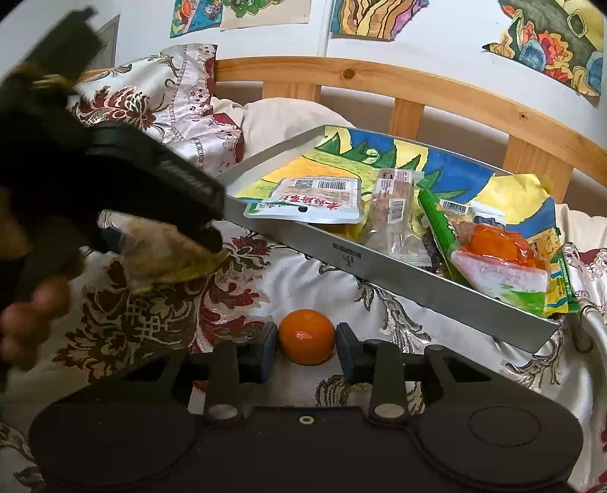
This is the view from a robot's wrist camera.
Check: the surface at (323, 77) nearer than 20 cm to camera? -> no
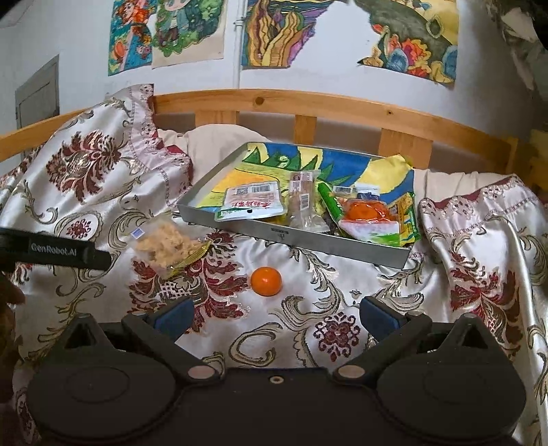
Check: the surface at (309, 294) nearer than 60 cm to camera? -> yes
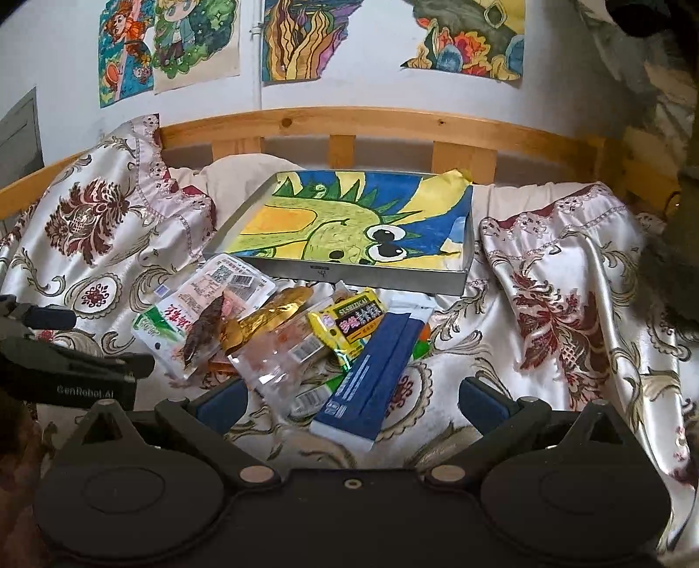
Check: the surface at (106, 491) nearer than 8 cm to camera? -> yes
